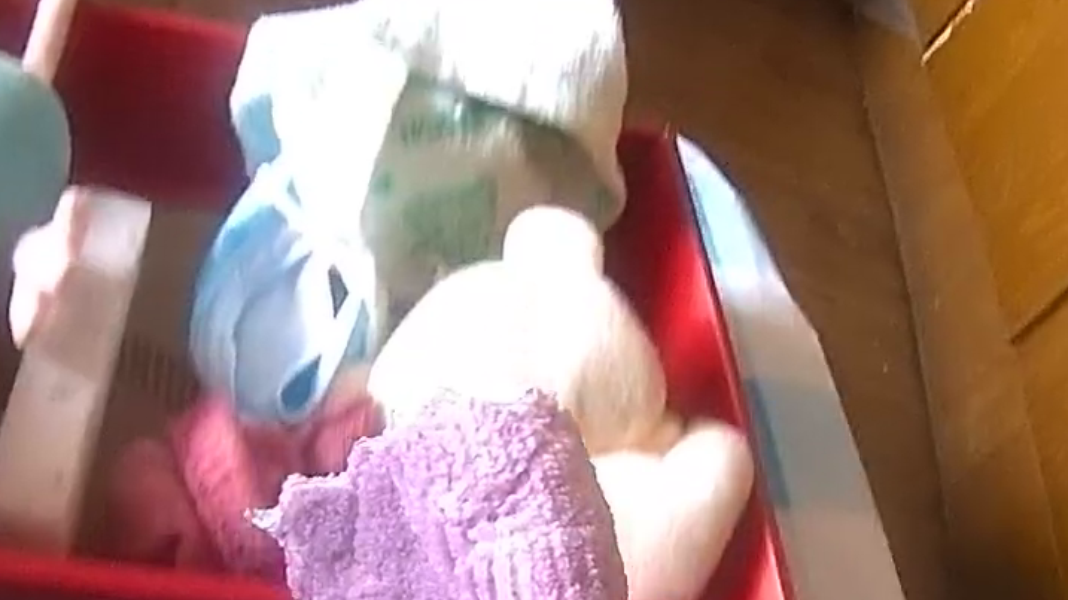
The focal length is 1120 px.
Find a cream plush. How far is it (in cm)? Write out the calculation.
Location: (539, 317)
Opposite edges: (437, 284), (739, 515)
Apparent size = √((739 − 437)² + (515 − 284)²) = 380 px
Real size ≈ 9.6 cm
Distance from the camera = focal length × real size / apparent size = 1120 × 9.6 / 380 = 28.3 cm
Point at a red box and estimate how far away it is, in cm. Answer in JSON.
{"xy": [142, 82], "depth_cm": 31.2}
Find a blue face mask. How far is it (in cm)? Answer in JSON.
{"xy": [283, 310], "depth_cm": 28.7}
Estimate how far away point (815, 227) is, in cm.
99.1
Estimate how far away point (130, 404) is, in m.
0.30
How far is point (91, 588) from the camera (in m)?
0.20
